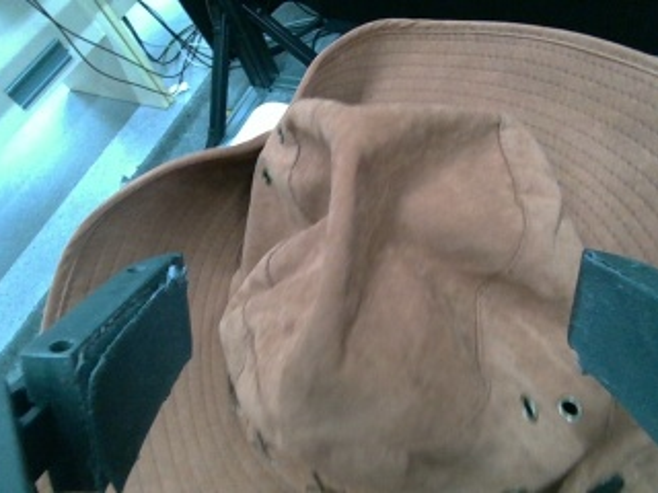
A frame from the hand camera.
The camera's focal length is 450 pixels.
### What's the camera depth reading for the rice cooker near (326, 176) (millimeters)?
not in view

